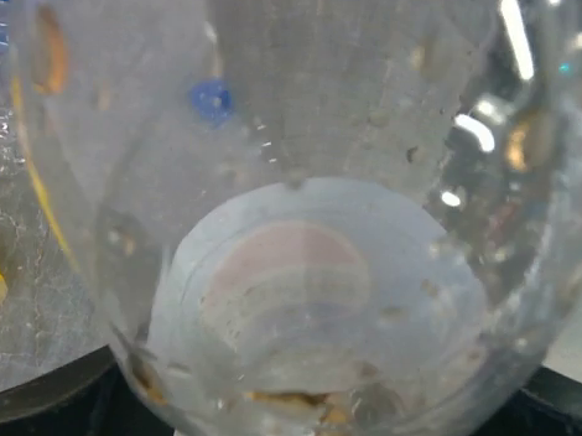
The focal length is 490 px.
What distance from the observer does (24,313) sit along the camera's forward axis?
327 millimetres

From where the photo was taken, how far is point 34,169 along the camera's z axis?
1.130 ft

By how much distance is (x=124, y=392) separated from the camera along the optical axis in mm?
99

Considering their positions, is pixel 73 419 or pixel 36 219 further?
pixel 36 219

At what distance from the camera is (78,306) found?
33.3cm

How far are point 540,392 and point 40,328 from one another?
328mm

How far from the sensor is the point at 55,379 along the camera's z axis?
89 mm

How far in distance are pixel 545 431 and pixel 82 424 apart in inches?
2.86

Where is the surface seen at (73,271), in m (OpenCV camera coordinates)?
(-0.150, 0.038, 0.338)

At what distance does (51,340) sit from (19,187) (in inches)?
4.28

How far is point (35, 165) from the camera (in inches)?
13.59

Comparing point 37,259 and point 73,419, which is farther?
point 37,259

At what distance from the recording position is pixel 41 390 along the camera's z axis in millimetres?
83

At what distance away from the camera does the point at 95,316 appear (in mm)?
333

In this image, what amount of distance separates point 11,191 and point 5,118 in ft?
0.18

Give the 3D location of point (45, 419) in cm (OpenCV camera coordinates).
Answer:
(-3.5, 2.9, 6.9)

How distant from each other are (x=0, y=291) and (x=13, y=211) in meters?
0.06

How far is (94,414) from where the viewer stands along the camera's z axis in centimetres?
8.4

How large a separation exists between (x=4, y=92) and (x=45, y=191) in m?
0.08

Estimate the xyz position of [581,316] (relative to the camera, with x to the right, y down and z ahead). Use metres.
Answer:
(0.244, 0.083, 0.392)
